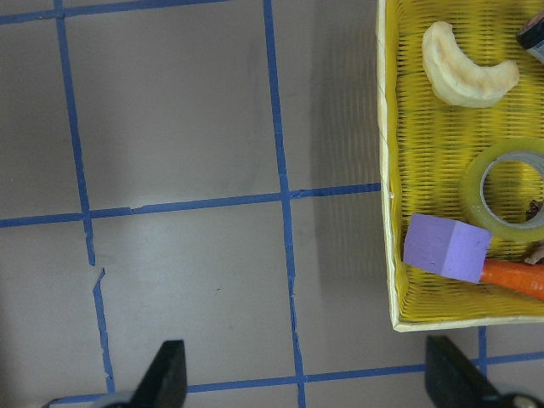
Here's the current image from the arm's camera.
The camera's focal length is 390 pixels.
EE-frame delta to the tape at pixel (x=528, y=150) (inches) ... right: 10.1 / up: 3.5 / forward: 10.6
